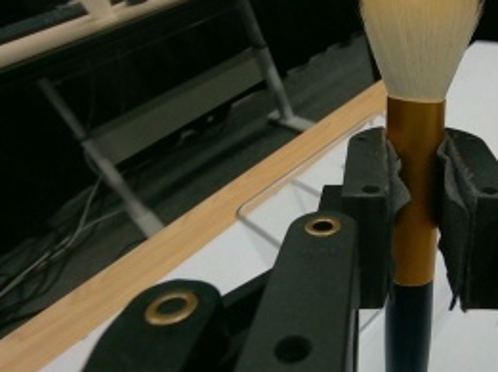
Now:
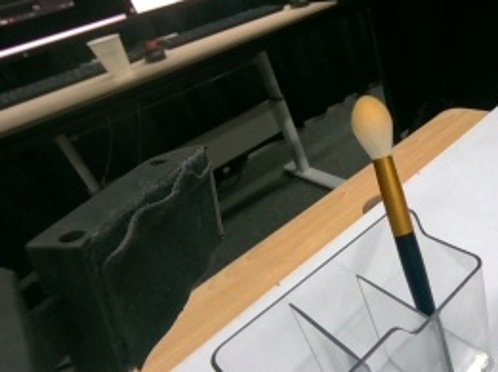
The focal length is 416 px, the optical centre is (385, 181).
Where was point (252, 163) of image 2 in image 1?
[236, 112]
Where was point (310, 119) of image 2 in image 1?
[292, 68]
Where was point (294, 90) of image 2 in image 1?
[276, 38]
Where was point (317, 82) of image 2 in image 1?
[299, 31]
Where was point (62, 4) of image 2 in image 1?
out of view
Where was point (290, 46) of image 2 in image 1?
out of view
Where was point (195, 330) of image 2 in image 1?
[204, 232]
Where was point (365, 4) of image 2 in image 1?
out of view
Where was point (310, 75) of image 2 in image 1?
[291, 23]
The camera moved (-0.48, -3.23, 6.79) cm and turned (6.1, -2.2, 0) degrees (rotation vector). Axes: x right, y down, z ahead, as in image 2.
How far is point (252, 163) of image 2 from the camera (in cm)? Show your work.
Same point in image 1: (236, 112)
Lens distortion: small
With the camera's turn undone = (236, 112) rotated by (-6.1, 2.2, 0) degrees = (255, 157)
Shift in y = 157 - 163 = -6 px, too small to triangulate
Depth ≈ 227.1 cm
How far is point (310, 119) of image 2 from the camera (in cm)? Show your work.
Same point in image 1: (292, 68)
Lens distortion: small
With the camera's turn undone = (292, 68) rotated by (-6.1, 2.2, 0) degrees = (311, 115)
Shift in y = 115 - 119 = -4 px, too small to triangulate
Depth ≈ 249.3 cm
